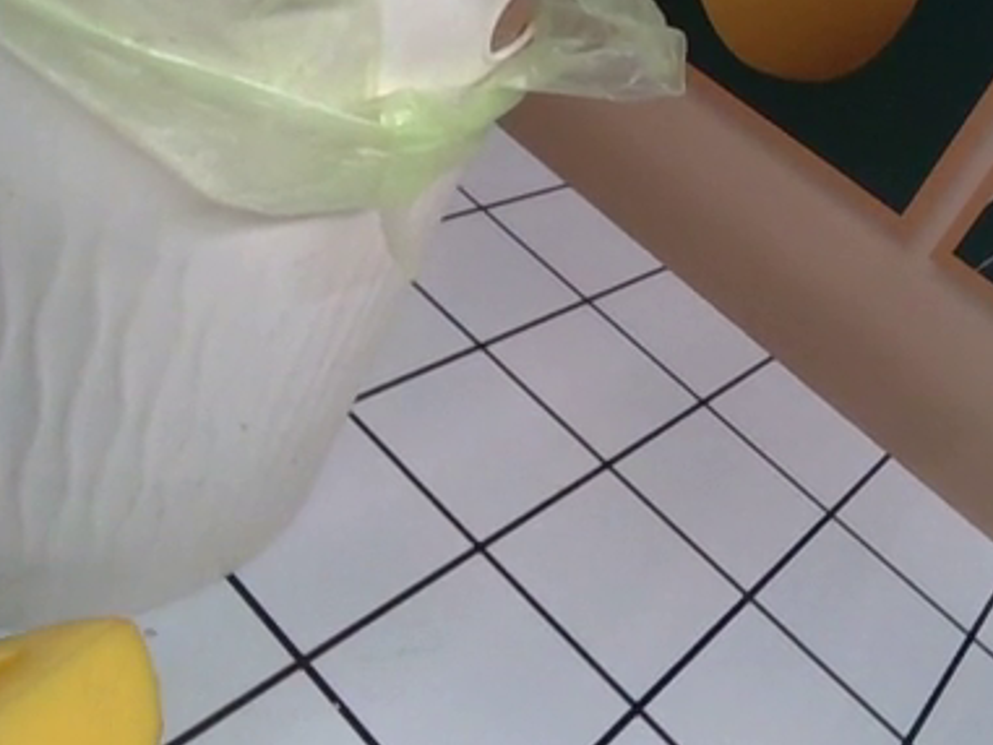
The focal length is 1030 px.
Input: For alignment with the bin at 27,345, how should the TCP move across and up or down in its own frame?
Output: It's 16.6 cm left and 5.9 cm down.
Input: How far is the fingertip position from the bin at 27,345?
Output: Close to 24.2 cm.
